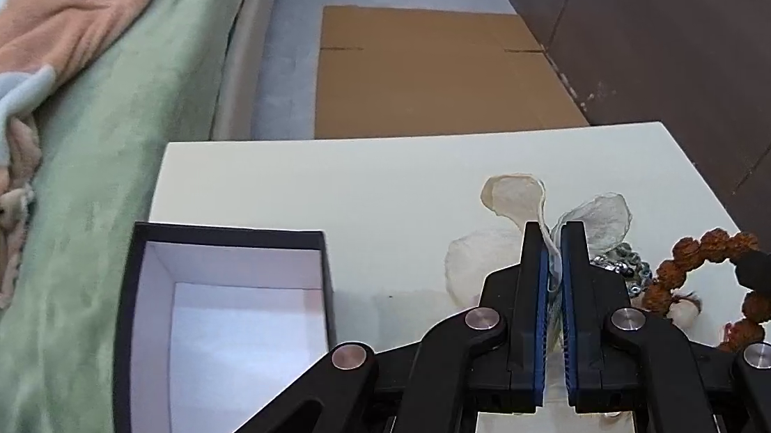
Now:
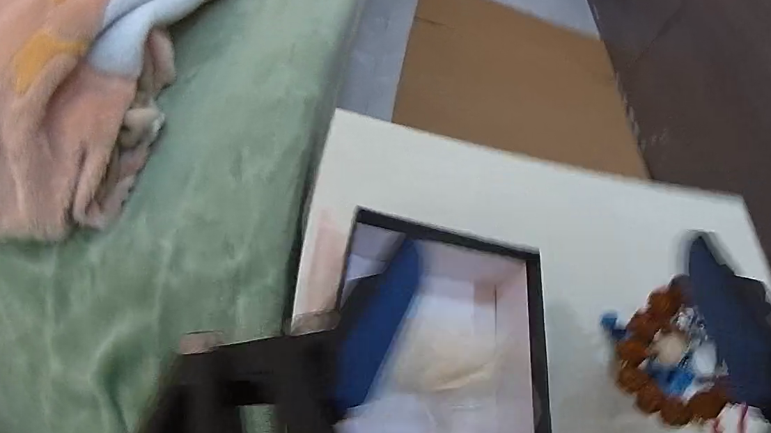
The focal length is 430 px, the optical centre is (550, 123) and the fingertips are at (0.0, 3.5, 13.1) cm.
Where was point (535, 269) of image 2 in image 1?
[324, 251]
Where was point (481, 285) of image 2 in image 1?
[310, 291]
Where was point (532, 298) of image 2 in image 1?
[323, 289]
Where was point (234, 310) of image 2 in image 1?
[95, 357]
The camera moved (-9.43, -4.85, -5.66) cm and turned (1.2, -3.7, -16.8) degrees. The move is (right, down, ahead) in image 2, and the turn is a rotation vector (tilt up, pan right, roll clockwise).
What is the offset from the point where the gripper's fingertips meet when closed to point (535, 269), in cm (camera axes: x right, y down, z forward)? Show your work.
In image 1: (324, 251)
Lens distortion: too large to triangulate
Estimated depth ≈ 22.5 cm
Right of the camera ≈ -0.8 cm
Down from the camera ≈ 8.0 cm
From the fingertips = (right, down, depth) − fingertips = (-0.8, 8.0, 22.5) − (0.0, 3.5, 13.1) = (-0.8, 4.5, 9.4) cm
If I closed now, would that point be between the fingertips? no
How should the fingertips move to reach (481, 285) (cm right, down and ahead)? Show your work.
In image 1: (310, 291)
Lens distortion: too large to triangulate
Estimated depth ≈ 25.2 cm
Right of the camera ≈ -4.3 cm
Down from the camera ≈ 10.1 cm
From the fingertips = (right, down, depth) − fingertips = (-4.3, 10.1, 25.2) − (0.0, 3.5, 13.1) = (-4.3, 6.6, 12.1) cm
If I closed now, would that point be between the fingertips? no
